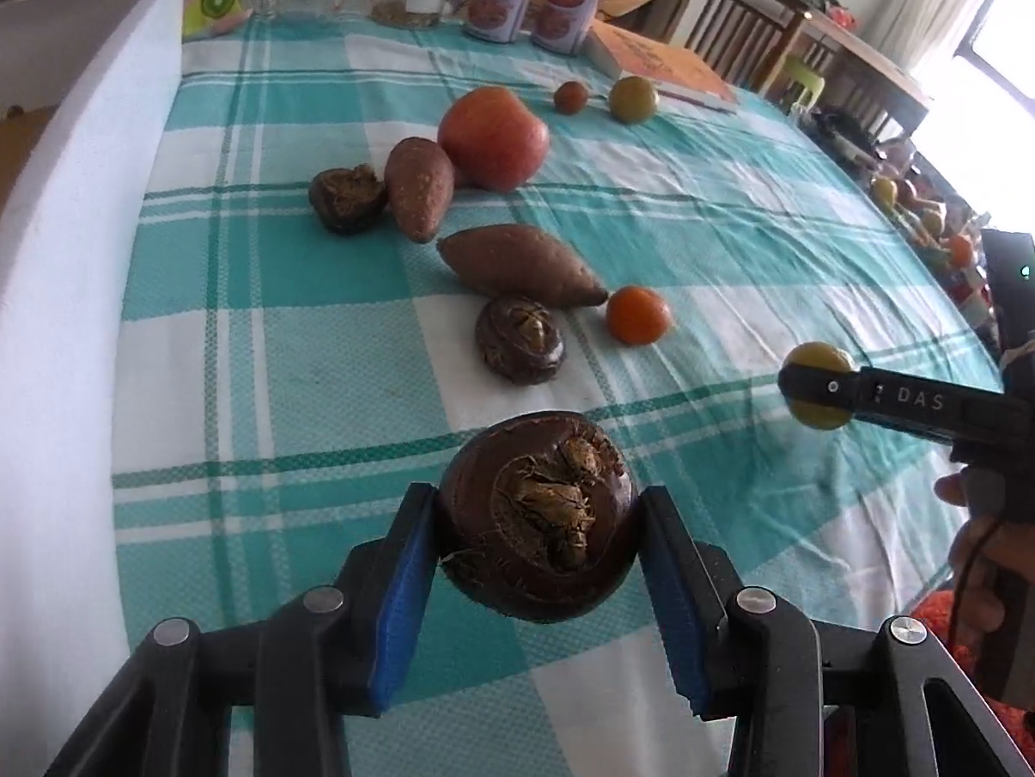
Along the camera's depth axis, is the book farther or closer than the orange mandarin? farther
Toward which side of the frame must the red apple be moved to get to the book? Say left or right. right
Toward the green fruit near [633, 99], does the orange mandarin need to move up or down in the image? up
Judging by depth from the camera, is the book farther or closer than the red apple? farther
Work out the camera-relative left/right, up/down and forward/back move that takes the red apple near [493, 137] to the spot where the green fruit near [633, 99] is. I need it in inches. 4.6 to the right; 4.6 up; 6.4 forward
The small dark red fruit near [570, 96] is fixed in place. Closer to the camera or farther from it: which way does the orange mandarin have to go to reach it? farther
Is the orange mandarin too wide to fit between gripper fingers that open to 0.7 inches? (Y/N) Y
